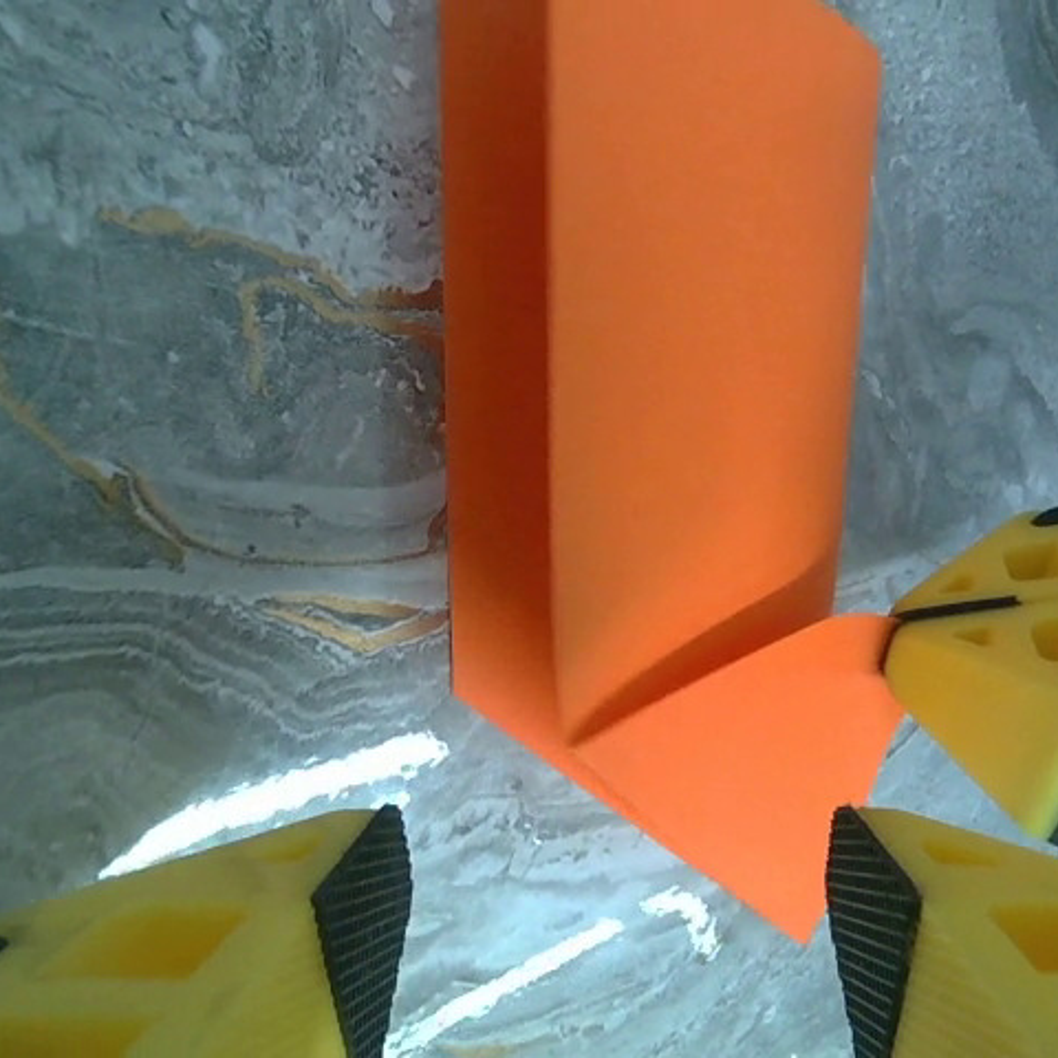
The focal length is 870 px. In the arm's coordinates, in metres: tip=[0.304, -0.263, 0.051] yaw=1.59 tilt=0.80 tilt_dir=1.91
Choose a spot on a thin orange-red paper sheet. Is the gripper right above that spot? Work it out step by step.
Thin orange-red paper sheet: pixel (655, 159)
Spot straight below the gripper: (424, 738)
Error right in the picture ~ 0.025 m
Error up in the picture ~ 0.077 m
Picture right, in the arm's axes = (cos(yaw), sin(yaw)) = (cos(1.59), sin(1.59)) = (-0.019, 1.000)
Picture up, in the arm's axes = (-sin(yaw), cos(yaw)) = (-1.000, -0.019)
Move = error right * picture right + error up * picture up = 0.025 * (-0.019, 1.000) + 0.077 * (-1.000, -0.019) = (-0.077, 0.024) m
New position = tip + move = (0.304, -0.263) + (-0.077, 0.024) = (0.227, -0.239) m
Length of the move = sqrt((-0.077)**2 + 0.024**2) = 0.081 m
Lined up (within 0.02 m)? 0.081 >= 0.02, so no
